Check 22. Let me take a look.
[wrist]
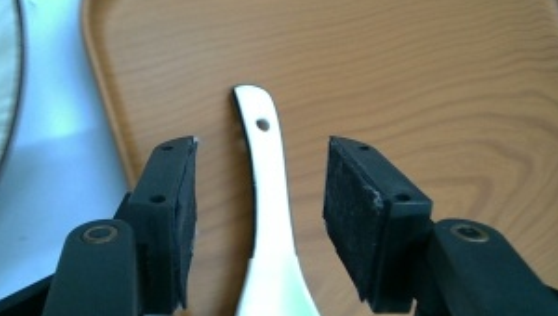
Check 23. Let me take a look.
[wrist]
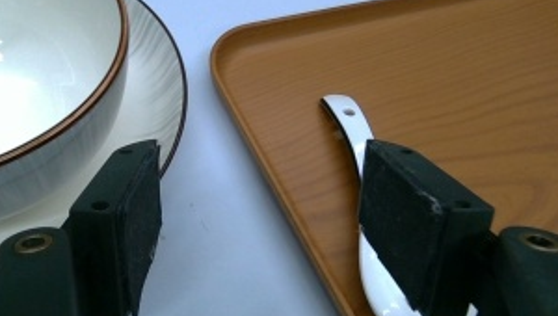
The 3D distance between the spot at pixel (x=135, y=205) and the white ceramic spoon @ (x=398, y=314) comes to 12cm.
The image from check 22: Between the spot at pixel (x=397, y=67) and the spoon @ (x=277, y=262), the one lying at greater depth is the spot at pixel (x=397, y=67).
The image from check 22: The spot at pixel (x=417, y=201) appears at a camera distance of 8cm.
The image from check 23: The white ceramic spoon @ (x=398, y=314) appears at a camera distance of 15cm.
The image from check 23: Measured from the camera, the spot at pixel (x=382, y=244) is 10cm away.
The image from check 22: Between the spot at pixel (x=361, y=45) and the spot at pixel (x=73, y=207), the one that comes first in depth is the spot at pixel (x=73, y=207).
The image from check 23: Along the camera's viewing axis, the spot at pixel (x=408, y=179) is 9cm out.
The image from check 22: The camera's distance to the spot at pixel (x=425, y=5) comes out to 25cm.
